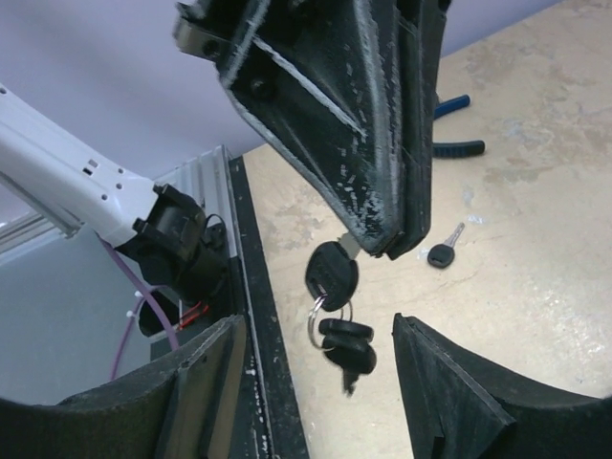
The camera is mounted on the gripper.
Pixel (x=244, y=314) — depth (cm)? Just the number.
49.7
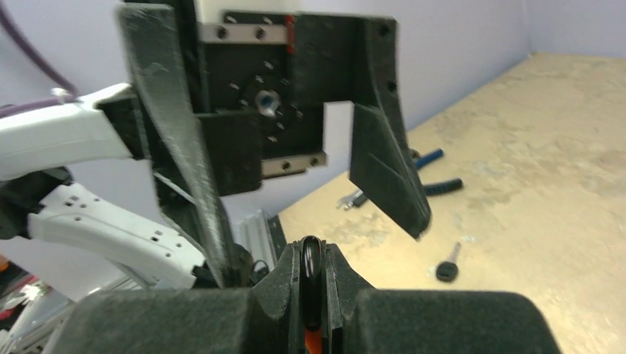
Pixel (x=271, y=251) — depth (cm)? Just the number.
62.8
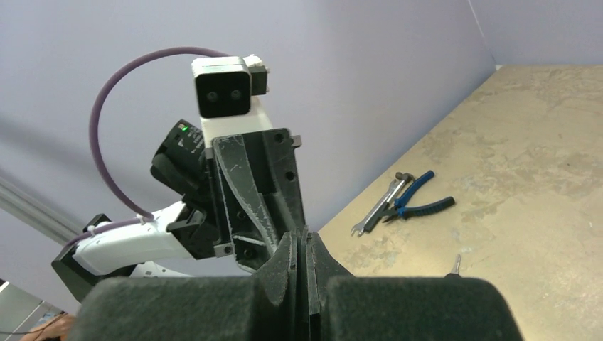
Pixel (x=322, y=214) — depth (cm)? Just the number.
82.2
